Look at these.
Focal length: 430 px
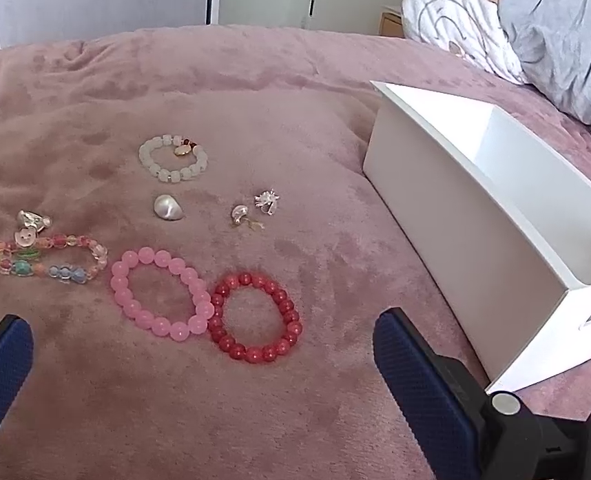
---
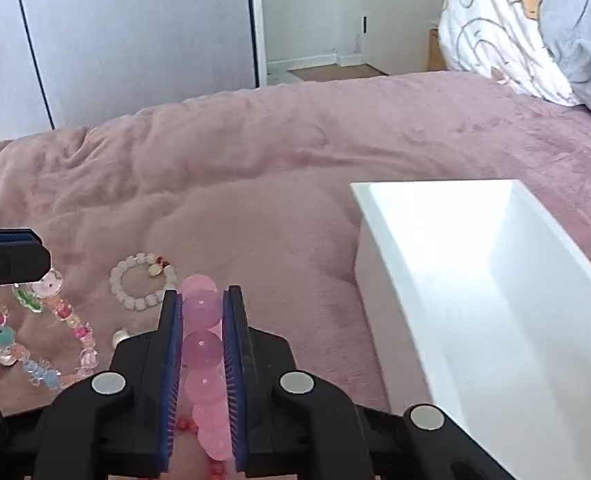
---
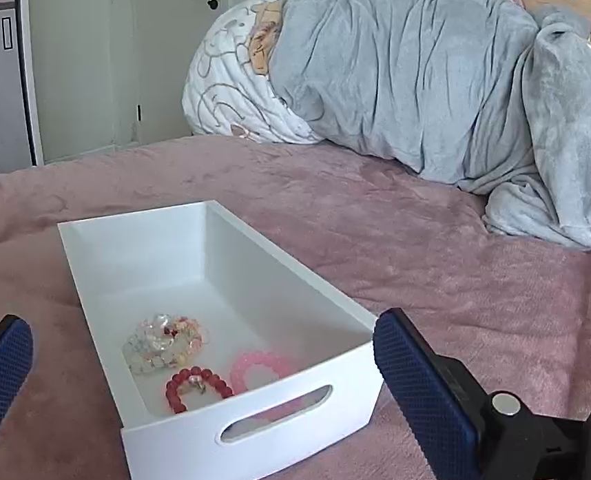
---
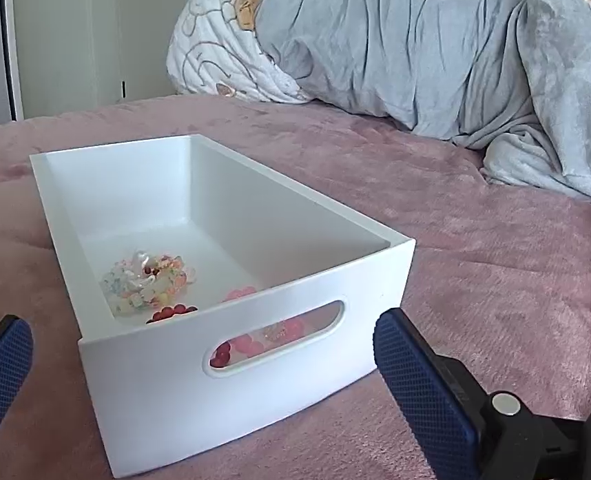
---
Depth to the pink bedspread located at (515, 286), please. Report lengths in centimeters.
approximately 34.3 cm

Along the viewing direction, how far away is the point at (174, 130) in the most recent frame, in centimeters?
approximately 67.7 cm

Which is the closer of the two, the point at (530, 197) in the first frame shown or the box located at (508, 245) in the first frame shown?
the box located at (508, 245) in the first frame shown

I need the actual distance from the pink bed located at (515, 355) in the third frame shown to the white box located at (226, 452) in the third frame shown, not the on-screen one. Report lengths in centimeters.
approximately 29.0 cm

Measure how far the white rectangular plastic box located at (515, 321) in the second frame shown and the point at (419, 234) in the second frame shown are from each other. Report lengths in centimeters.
approximately 13.2 cm

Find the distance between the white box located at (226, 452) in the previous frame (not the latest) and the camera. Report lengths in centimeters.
approximately 23.2 cm

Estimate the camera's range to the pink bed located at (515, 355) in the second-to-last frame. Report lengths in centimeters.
approximately 36.7 cm

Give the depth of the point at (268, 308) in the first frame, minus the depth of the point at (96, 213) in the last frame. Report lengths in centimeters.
-11.6 cm

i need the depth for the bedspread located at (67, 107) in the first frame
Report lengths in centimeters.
approximately 39.5 cm

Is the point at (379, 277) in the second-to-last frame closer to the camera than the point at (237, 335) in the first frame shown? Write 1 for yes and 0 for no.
0

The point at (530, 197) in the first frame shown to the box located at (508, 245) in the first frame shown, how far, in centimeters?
approximately 20.3 cm

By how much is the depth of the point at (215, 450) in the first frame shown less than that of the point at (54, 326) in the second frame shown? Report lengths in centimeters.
13.1 cm

